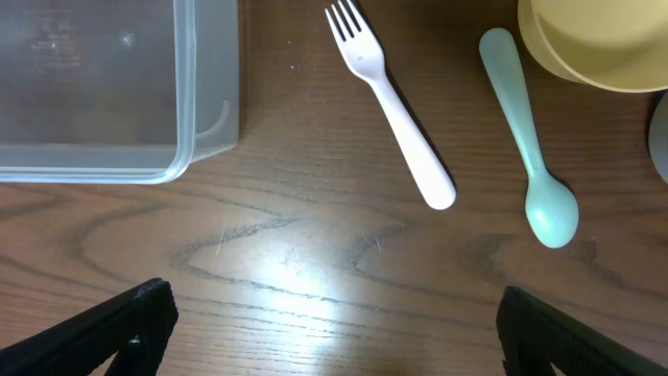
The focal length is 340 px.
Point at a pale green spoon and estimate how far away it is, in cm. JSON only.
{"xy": [550, 207], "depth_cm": 23.4}
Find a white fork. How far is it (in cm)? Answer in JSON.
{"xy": [358, 43], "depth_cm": 23.3}
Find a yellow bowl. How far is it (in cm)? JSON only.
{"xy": [595, 40], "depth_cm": 21.9}
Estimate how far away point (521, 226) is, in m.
0.247
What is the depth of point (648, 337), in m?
0.251
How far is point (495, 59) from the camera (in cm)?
22.5
